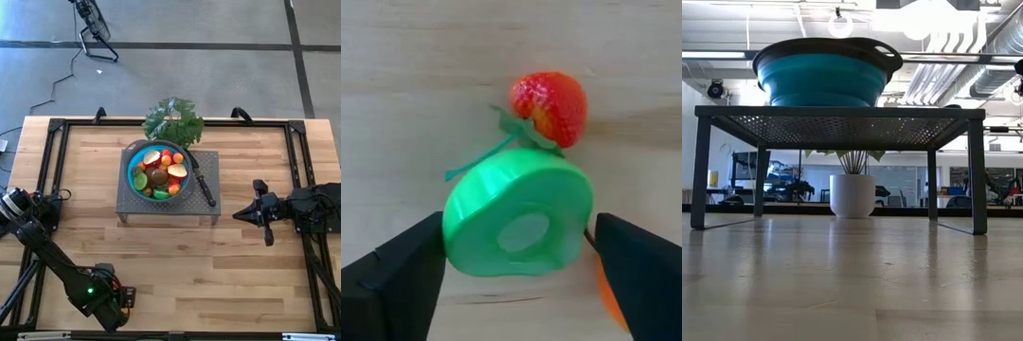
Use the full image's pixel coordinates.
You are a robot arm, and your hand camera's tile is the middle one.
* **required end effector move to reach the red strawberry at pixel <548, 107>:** right by 0.01 metres, then up by 0.04 metres, then forward by 0.00 metres
